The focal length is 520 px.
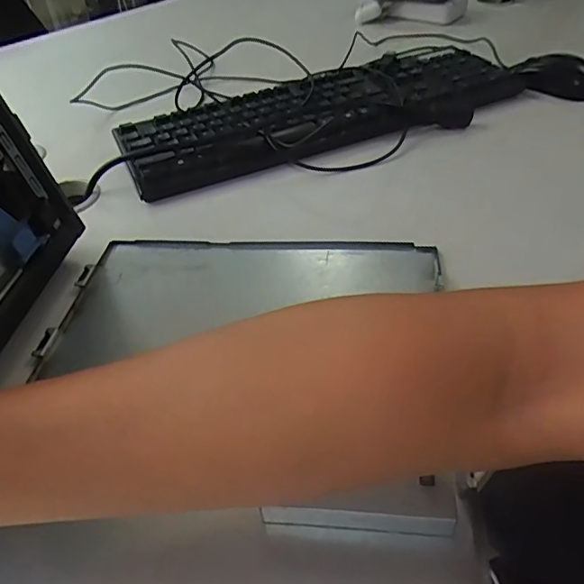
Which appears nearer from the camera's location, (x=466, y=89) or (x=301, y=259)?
(x=301, y=259)

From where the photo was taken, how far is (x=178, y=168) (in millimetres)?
482

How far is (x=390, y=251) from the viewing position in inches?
15.85

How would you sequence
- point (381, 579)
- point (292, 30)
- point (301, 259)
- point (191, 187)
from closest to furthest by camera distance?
1. point (381, 579)
2. point (301, 259)
3. point (191, 187)
4. point (292, 30)

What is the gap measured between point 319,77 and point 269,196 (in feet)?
0.757

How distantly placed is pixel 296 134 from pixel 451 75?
0.218 metres

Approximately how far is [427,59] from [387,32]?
22.6cm

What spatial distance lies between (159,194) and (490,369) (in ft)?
1.198

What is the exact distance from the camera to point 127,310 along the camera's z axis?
15.06 inches

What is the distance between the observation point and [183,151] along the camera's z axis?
0.500 meters

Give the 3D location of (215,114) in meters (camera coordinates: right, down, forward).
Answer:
(-0.081, -0.189, 0.550)

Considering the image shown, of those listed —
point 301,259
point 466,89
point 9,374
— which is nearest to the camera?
point 9,374

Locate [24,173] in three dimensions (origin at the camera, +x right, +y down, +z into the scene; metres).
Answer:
(-0.192, -0.085, 0.371)

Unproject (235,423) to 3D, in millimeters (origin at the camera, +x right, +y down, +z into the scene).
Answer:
(-19, 45, 178)

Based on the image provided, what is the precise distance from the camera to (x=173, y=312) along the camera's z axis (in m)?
0.378

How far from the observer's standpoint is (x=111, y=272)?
41.2 centimetres

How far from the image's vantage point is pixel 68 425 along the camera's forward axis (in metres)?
0.177

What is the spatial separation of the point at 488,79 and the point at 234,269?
389 millimetres

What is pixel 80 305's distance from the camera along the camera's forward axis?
1.255 feet

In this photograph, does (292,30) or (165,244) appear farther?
(292,30)

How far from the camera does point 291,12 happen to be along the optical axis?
0.947 metres

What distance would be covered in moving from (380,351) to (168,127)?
1.438 feet

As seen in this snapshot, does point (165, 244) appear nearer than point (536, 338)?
No
